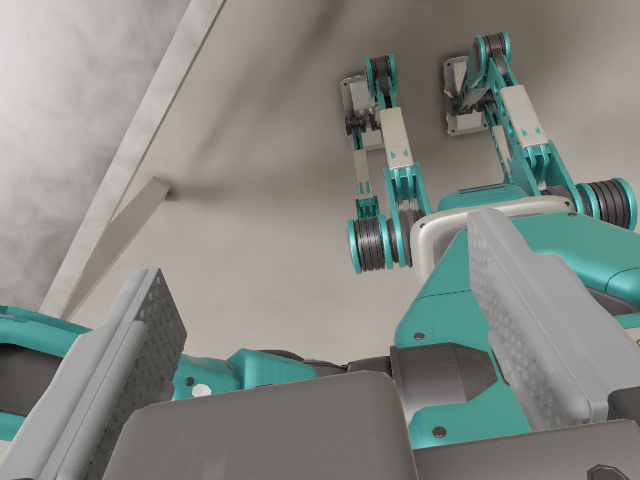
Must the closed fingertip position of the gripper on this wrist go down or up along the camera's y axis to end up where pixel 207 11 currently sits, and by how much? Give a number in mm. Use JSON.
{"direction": "up", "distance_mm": 229}

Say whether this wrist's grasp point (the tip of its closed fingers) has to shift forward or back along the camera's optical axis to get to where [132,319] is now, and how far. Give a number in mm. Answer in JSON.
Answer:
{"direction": "back", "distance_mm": 27}

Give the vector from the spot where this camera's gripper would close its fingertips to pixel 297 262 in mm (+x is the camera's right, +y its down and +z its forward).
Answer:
(-74, 63, 1490)

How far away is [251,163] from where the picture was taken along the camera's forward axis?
148.7cm

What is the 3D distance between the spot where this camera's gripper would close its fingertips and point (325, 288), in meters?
1.54

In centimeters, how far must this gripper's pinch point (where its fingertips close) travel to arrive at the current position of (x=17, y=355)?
21.3

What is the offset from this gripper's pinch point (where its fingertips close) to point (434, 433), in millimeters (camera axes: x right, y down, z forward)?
(74, 112, 157)

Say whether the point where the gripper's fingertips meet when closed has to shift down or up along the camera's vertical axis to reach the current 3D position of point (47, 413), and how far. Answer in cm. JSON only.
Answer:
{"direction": "down", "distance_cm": 2.5}

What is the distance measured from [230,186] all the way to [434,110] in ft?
2.12

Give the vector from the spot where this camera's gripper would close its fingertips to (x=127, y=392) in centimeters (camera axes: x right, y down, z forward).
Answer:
(-4.6, 2.5, -3.7)

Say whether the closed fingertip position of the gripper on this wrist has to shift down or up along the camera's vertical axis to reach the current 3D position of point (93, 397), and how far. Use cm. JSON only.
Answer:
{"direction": "down", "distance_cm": 2.2}

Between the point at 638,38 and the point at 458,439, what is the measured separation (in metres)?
1.39

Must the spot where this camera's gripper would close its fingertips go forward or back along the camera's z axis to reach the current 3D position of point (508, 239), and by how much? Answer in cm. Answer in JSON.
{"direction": "back", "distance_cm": 2.9}

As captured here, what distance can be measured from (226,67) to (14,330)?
1213mm

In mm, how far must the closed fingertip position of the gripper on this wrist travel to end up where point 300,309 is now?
1601

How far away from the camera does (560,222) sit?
1.667ft

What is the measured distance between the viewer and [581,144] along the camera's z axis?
1.42 meters

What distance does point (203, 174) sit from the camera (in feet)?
4.96

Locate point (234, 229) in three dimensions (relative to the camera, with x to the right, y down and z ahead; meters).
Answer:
(-0.276, -0.034, 1.598)

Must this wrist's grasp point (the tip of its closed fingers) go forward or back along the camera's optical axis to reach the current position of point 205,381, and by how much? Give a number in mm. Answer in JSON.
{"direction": "forward", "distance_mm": 162}
